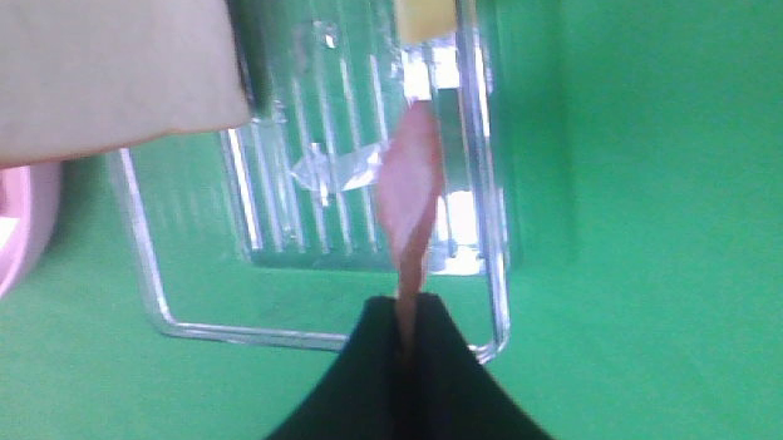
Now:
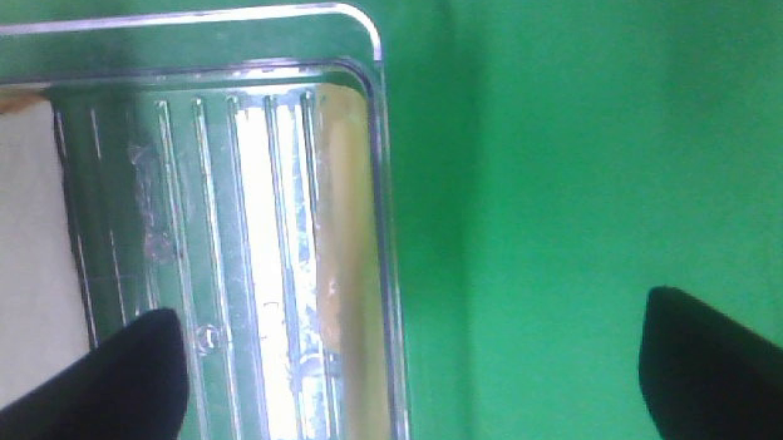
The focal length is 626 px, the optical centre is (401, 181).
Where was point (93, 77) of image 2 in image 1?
out of view
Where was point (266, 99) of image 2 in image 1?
out of view
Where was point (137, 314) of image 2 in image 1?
on the gripper
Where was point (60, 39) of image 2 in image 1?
out of view
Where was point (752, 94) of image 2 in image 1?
out of view
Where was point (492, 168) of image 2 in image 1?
out of view
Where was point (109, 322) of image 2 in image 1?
on the gripper
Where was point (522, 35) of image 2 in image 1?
out of view
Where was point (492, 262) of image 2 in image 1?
out of view
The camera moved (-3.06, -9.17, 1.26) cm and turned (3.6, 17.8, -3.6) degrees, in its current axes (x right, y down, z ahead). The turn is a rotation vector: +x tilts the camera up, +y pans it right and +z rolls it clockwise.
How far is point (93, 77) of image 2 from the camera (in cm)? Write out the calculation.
Match in image 1: out of view, so can't triangulate
Estimated depth ≈ 19.2 cm
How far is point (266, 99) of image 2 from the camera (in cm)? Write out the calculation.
Match in image 1: out of view, so can't triangulate
Estimated depth ≈ 19.0 cm
